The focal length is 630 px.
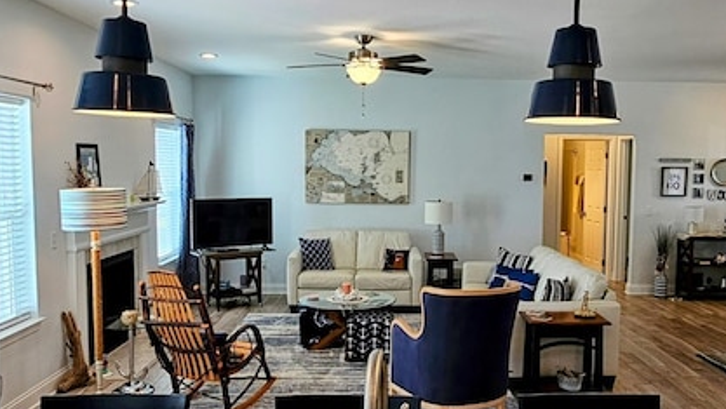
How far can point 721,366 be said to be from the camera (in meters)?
4.99

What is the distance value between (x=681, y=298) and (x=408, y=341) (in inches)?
210

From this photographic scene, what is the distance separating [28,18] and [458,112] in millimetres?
4841

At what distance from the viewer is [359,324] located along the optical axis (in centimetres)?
520

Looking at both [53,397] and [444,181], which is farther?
[444,181]

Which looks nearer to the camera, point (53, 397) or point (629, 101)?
point (53, 397)

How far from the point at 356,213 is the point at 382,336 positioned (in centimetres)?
288

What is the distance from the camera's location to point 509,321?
3.56 metres

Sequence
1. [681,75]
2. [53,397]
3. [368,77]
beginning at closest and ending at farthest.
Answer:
1. [53,397]
2. [368,77]
3. [681,75]

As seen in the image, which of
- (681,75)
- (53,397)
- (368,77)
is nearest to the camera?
(53,397)

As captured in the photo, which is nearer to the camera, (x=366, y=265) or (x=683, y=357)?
(x=683, y=357)

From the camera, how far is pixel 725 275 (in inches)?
299

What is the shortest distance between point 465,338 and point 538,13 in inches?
89.5

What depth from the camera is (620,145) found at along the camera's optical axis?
27.1 feet

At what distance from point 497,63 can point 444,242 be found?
2.38m

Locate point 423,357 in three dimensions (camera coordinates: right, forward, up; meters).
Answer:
(0.35, 3.58, -0.88)

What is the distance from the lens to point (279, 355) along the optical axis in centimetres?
543

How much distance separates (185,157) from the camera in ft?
24.5

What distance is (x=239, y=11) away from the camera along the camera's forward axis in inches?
173

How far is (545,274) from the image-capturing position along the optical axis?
18.2ft

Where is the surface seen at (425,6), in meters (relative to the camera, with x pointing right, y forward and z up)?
(0.42, 4.13, 1.30)

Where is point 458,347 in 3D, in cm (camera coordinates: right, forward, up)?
(54, 348, -80)

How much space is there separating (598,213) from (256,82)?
5.31 metres
